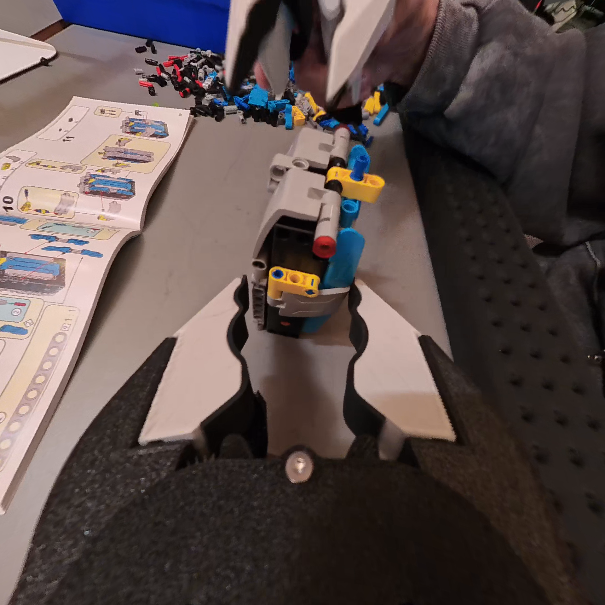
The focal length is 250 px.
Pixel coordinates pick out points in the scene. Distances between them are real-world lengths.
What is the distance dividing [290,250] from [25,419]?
17.0cm

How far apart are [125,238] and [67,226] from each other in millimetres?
41

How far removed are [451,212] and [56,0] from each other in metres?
0.606

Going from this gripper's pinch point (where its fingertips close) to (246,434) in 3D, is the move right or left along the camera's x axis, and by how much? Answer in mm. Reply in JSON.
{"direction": "left", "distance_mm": 33}

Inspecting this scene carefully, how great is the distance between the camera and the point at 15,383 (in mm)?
144

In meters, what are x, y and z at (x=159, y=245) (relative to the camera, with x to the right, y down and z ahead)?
(-0.117, -0.047, 0.208)

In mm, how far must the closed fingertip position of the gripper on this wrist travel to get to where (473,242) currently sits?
182

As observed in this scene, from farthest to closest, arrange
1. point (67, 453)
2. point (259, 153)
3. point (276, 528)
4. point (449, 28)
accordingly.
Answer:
point (259, 153)
point (449, 28)
point (67, 453)
point (276, 528)

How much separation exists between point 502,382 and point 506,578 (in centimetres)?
16.6

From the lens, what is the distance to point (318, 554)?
4.1 cm

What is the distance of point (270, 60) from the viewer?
0.160 metres

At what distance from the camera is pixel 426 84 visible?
22.9 centimetres

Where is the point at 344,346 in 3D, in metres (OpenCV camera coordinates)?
(0.031, 0.033, 0.188)

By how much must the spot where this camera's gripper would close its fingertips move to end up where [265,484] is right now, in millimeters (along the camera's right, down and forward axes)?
(-7, 49, -104)

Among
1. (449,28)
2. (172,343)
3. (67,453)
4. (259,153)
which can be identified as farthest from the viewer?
(259,153)

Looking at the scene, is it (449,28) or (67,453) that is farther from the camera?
(449,28)

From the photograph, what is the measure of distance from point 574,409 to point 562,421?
0.048 ft

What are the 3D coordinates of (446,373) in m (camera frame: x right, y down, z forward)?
(0.044, 0.022, 0.077)

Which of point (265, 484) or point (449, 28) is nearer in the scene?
point (265, 484)

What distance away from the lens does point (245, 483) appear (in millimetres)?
49

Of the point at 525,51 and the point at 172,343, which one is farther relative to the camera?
the point at 525,51

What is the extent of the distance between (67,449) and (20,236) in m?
0.147

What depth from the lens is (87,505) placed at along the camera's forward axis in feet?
0.161

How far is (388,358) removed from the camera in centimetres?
8.2

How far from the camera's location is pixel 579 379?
0.583 feet

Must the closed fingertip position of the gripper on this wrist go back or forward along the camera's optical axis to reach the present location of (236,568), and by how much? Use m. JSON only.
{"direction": "back", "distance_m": 0.113}

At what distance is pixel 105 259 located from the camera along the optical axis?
0.177m
